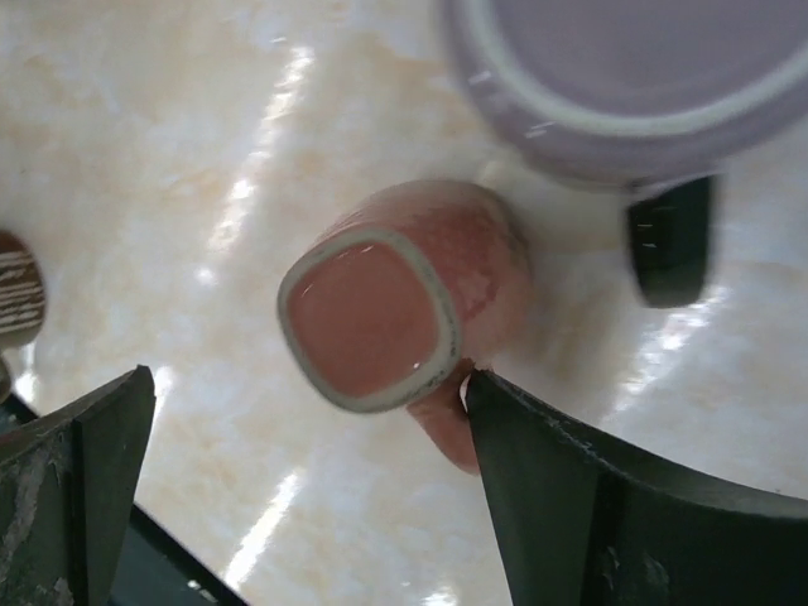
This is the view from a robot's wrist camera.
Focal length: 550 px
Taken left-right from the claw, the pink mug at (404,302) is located 2 cm to the right.
